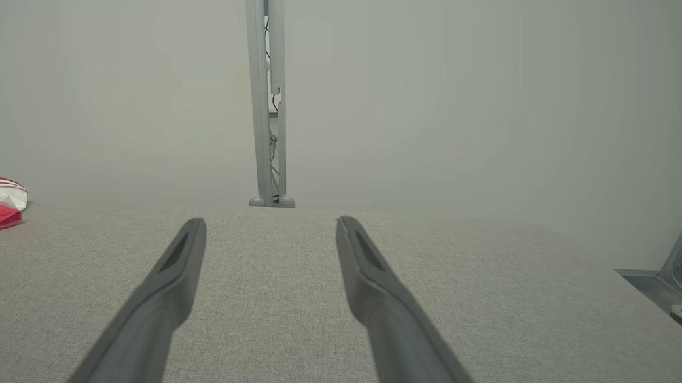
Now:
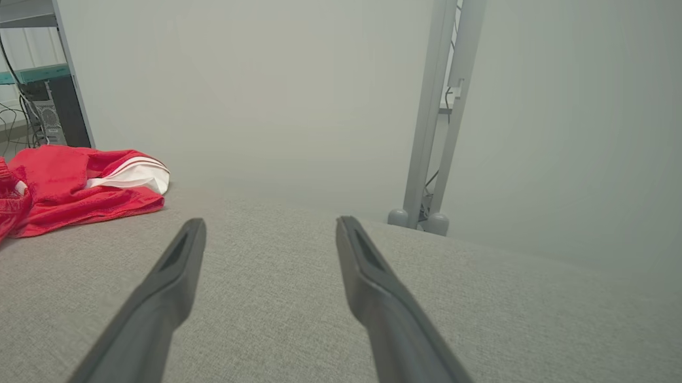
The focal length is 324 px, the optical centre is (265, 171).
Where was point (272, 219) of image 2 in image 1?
[129, 214]
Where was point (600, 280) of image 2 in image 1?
[354, 213]
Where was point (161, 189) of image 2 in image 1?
[19, 206]
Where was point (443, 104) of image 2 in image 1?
[272, 109]
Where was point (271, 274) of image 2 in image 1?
[122, 250]
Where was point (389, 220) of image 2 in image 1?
[248, 207]
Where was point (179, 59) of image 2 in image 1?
[30, 81]
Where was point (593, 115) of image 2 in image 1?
[367, 107]
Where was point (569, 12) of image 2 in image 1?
[340, 36]
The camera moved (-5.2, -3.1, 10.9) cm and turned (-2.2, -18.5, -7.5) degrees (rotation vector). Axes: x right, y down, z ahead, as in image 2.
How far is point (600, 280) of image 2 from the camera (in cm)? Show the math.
Same point in image 1: (354, 213)
Lens distortion: too large to triangulate
Depth ≈ 27.8 cm
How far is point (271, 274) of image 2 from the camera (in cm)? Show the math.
Same point in image 1: (122, 250)
Lens distortion: small
Without the rotation = (122, 250) rotated by (2.2, 18.5, 7.5) degrees = (228, 220)
Disparity in y = 220 - 274 = -54 px
Pixels from centre = 220 - 171 = 49 px
Depth = (focal length × move down - pixels from centre × move ahead) / disparity = (324 × (-3.1) - 49 × 10.9) / (-54) = (-1004.4 - 534.1) / (-54) = -1538.5 / (-54) = 28.5 cm
